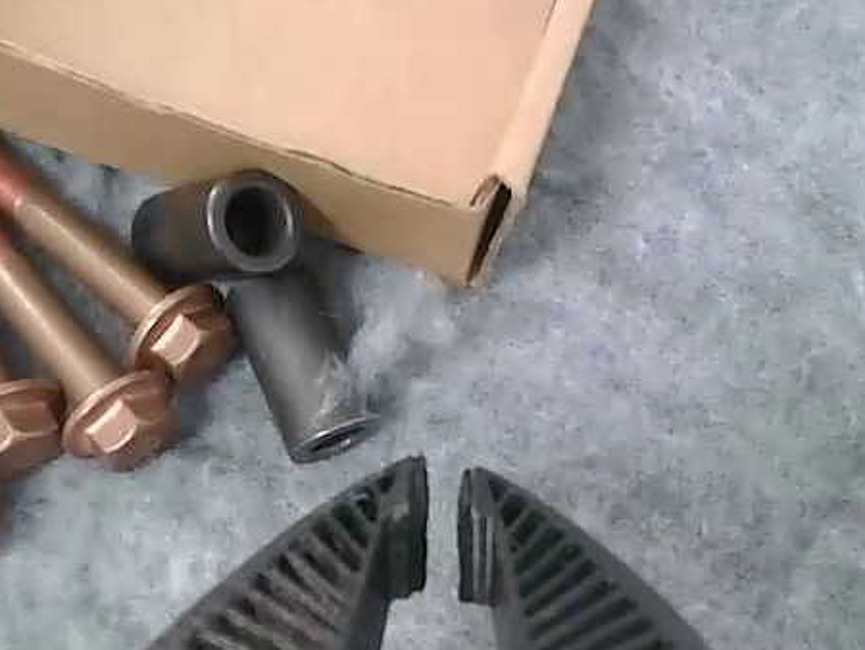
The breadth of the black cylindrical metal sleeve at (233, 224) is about 0.7 inches.
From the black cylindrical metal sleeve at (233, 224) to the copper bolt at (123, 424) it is 1.5 inches.
